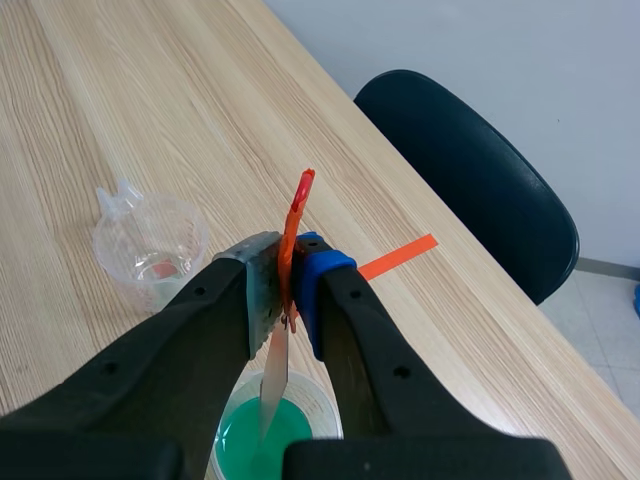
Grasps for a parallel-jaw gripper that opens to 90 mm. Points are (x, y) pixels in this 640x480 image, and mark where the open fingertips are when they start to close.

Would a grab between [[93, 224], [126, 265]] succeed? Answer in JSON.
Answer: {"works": false, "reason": "slips"}

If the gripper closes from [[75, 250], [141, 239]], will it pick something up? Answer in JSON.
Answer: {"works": true}

